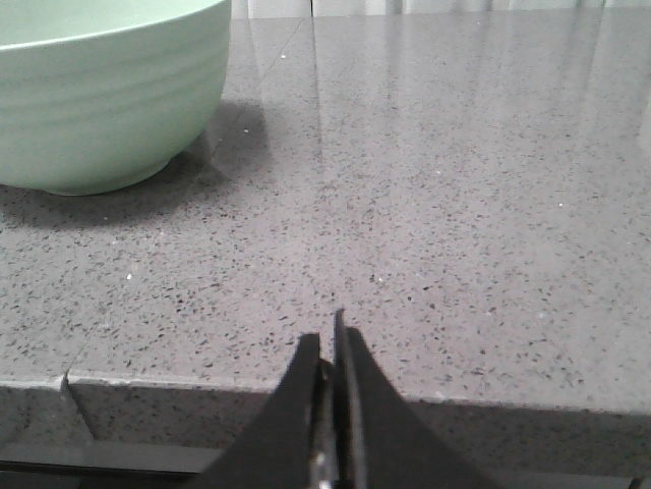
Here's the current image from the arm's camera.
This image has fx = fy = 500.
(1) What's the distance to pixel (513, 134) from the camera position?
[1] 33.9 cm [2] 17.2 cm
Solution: [1] 33.9 cm
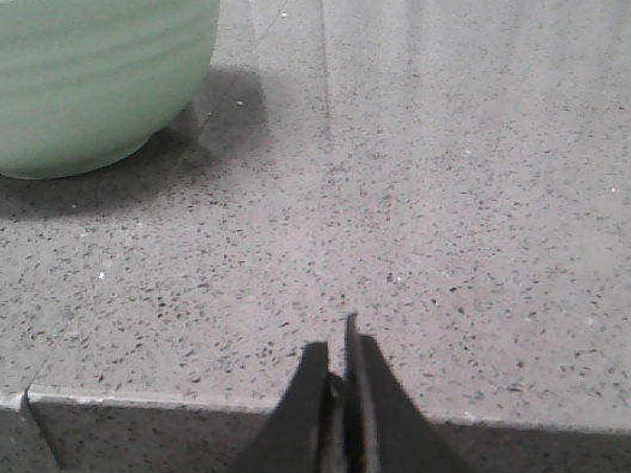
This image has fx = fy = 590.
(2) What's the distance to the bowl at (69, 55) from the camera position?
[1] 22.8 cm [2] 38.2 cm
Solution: [1] 22.8 cm
